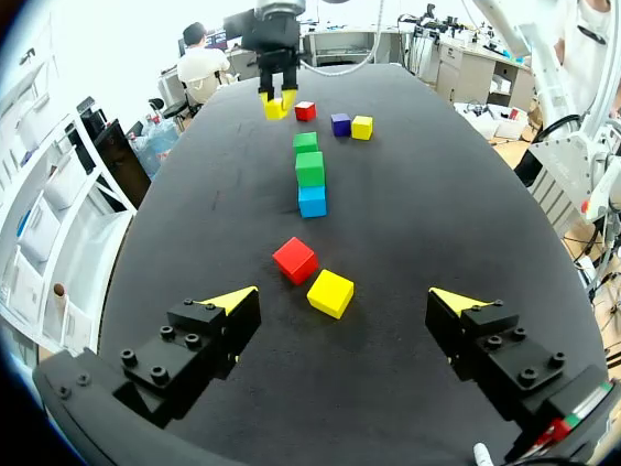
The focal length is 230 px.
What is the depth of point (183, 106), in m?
1.739
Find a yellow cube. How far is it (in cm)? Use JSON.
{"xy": [329, 294], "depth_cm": 19.1}
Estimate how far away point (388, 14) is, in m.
2.035
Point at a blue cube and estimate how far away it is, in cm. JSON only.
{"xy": [311, 196], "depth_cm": 26.5}
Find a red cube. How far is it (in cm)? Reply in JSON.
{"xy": [295, 259], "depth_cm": 21.5}
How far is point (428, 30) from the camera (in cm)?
170.1
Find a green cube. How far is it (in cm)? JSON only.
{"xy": [311, 162], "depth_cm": 26.1}
